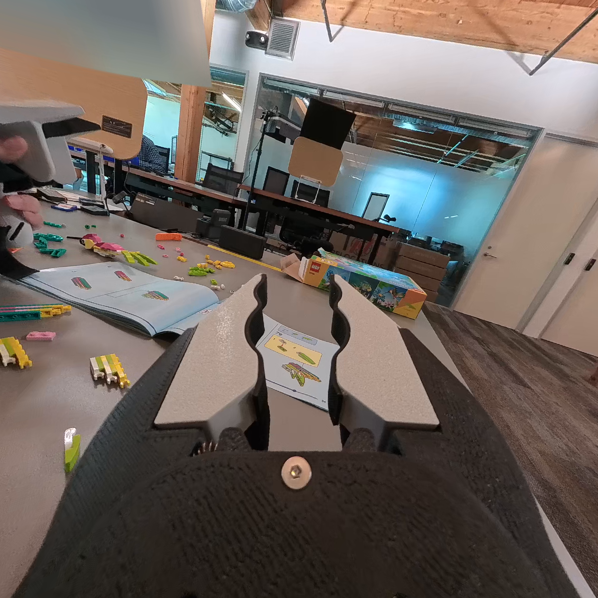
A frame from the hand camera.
straight-line distance the spot at (x=181, y=254) to the bench at (x=64, y=420): 42 centimeters
measured depth of the bench at (x=64, y=420): 16 centimeters
the spot at (x=344, y=21) depth: 314 centimeters
the spot at (x=575, y=458) camera distance: 135 centimeters
